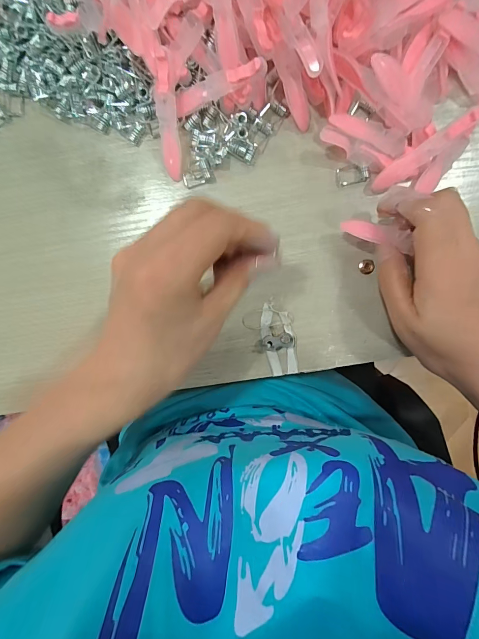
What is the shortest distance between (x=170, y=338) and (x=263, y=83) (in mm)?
208

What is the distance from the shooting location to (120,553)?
138 millimetres

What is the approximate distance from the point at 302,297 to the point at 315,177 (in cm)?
9.3

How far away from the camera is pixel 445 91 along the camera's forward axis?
229 millimetres

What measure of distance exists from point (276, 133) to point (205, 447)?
0.232 metres

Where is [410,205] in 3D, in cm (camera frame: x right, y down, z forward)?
(10.5, -7.0, 19.7)

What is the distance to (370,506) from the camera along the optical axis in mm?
148

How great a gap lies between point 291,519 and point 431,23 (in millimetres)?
319

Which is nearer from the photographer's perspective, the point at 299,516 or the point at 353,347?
the point at 299,516

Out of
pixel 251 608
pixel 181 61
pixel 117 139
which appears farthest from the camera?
pixel 117 139

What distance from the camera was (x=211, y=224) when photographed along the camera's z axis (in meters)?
0.145

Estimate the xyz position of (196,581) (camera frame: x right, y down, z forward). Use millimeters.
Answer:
(-18, 110, 134)

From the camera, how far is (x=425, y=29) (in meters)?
0.217

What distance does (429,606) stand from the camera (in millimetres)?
128

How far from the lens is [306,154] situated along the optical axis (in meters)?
0.247

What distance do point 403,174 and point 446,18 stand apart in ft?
0.317

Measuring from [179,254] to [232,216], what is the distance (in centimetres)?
3.1

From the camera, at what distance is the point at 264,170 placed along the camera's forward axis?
25.0 cm

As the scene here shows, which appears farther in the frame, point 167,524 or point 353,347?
point 353,347

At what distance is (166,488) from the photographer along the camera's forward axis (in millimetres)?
161

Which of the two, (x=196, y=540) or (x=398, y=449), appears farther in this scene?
(x=398, y=449)

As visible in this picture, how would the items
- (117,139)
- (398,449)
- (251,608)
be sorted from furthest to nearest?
1. (117,139)
2. (398,449)
3. (251,608)

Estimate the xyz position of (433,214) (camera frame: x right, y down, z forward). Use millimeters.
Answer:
(115, -62, 190)
